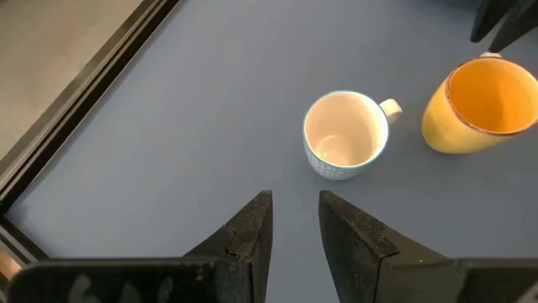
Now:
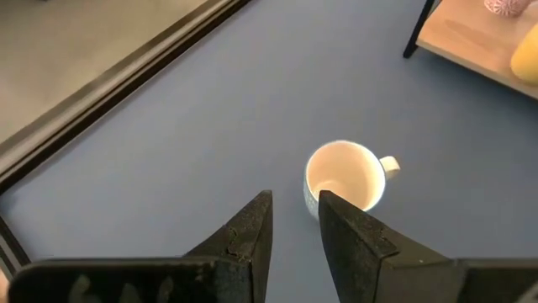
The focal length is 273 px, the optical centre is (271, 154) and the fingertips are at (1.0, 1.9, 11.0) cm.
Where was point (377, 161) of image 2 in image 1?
[377, 106]
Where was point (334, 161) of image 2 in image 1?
[333, 115]
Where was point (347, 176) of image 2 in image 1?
[348, 128]
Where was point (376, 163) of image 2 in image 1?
[376, 110]
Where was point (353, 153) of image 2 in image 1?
[351, 103]
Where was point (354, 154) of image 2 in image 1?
[352, 104]
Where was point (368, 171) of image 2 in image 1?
[369, 119]
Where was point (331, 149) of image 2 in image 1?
[328, 102]
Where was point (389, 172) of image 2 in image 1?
[391, 116]
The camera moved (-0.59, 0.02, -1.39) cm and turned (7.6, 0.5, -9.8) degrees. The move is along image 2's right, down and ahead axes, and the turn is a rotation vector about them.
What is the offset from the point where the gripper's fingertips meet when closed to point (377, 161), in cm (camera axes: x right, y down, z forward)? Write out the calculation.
In image 1: (377, 106)
Lens distortion: small
With the camera's turn undone = (377, 106) rotated by (-7.6, -0.5, 9.8) degrees = (377, 161)
Disparity in x = 377 - 377 = 0 px, too small to triangulate
Estimated depth ≈ 28.8 cm
Right of the camera = (x - centre x) × depth / focal length = (377 - 271) × 28.8 / 273 = 11.2 cm
Down from the camera = (y - centre y) × depth / focal length = (161 - 154) × 28.8 / 273 = 0.7 cm
From the fingertips = (right, down, depth) - fingertips = (11.2, 0.7, 28.8) - (1.0, 1.9, 11.0) = (10.2, -1.2, 17.8) cm
Between the fingers? no
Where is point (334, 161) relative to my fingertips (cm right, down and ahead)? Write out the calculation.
In image 1: (333, 115)
Lens distortion: small
With the camera's turn undone = (333, 115) rotated by (-7.6, -0.5, 9.8) degrees = (333, 162)
Disparity in x = 333 - 334 = -1 px, too small to triangulate
Estimated depth ≈ 32.9 cm
Right of the camera = (x - centre x) × depth / focal length = (334 - 271) × 32.9 / 273 = 7.6 cm
Down from the camera = (y - centre y) × depth / focal length = (161 - 154) × 32.9 / 273 = 0.8 cm
From the fingertips = (right, down, depth) - fingertips = (7.6, 0.8, 32.9) - (1.0, 1.9, 11.0) = (6.6, -1.1, 21.9) cm
Between the fingers? no
